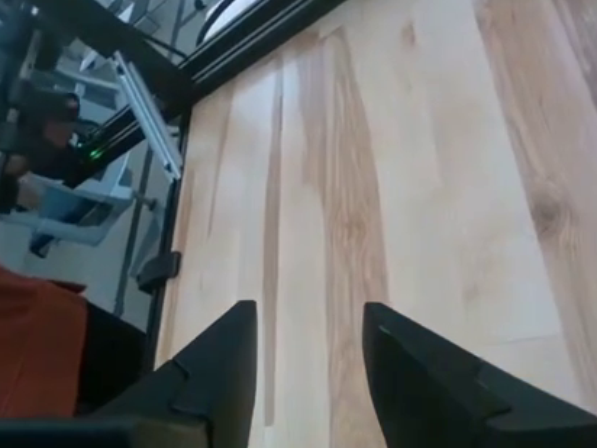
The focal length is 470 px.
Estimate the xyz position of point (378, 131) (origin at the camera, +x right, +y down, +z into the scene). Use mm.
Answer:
(59, -69, 359)

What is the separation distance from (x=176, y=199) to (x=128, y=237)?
169.6cm

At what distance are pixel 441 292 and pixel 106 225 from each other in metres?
1.299

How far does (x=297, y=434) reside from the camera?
293 mm

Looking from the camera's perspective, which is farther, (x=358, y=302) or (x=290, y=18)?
(x=290, y=18)

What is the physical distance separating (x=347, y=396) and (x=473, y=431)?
236 mm

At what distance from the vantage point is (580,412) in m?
0.062

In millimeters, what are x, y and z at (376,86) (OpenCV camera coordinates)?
(61, -110, 382)

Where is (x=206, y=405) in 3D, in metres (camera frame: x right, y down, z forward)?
(-0.012, 0.023, 0.059)

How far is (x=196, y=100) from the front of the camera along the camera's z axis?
550 mm

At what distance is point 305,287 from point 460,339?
118 mm

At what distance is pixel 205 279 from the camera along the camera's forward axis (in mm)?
412

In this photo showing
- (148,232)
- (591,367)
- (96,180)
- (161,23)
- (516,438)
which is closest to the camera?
(516,438)

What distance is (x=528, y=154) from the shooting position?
277 millimetres

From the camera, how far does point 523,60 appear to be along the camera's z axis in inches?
12.08

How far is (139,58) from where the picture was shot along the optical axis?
19.24 inches

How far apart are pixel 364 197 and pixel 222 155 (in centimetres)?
19.3

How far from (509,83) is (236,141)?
257 millimetres

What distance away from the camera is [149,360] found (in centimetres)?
40.7

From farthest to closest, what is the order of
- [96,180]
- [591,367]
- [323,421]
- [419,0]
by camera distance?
[96,180], [419,0], [323,421], [591,367]

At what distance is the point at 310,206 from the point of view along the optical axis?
1.210 feet

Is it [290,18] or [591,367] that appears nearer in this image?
[591,367]

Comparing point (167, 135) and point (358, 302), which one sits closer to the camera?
point (358, 302)
